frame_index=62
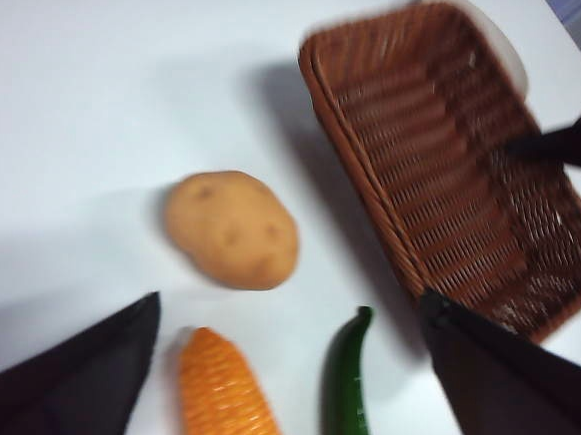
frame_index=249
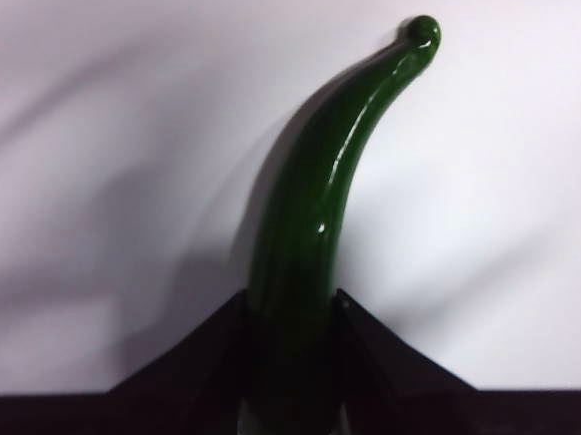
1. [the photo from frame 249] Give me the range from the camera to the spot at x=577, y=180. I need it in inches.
Looking through the camera, the spot at x=577, y=180 is about 6 inches away.
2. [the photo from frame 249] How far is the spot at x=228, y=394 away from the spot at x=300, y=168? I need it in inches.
Between the spot at x=228, y=394 and the spot at x=300, y=168, the distance is 2 inches.
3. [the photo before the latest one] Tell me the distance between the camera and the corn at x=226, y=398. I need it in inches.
The camera depth at the corn at x=226, y=398 is 9 inches.
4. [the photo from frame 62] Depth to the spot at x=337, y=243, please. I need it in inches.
The spot at x=337, y=243 is at a depth of 15 inches.
